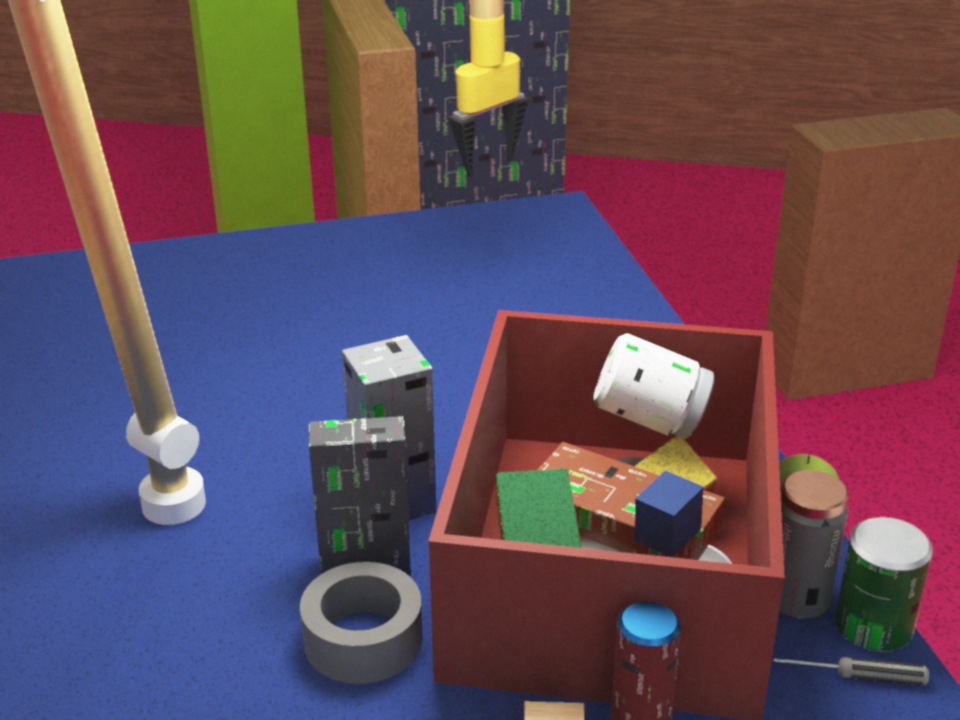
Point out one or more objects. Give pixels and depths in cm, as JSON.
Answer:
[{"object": "jar", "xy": [811, 541], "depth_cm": 122.3}, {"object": "box", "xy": [360, 492], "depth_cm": 127.4}]

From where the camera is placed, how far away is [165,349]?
1.714 m

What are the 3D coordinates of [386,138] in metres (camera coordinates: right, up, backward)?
(-0.180, 0.427, -2.520)

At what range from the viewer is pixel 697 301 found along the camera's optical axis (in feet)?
11.246

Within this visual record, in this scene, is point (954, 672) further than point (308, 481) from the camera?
Yes

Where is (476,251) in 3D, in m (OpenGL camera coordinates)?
(-0.005, 0.161, -1.943)

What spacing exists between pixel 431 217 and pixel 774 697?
105.6cm

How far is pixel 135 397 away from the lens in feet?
4.361

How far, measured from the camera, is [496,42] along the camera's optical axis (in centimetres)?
156.1

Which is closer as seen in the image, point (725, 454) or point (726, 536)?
point (726, 536)

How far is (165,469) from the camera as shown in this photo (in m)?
1.382

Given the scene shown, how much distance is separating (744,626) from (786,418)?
1.918m

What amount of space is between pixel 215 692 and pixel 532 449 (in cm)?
48.1

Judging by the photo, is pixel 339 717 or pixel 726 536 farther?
pixel 726 536

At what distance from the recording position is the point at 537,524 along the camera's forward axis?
47.13 inches

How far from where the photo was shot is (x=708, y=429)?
4.862 feet

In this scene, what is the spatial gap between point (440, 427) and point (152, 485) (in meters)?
0.347

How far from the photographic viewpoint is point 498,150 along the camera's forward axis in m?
3.347
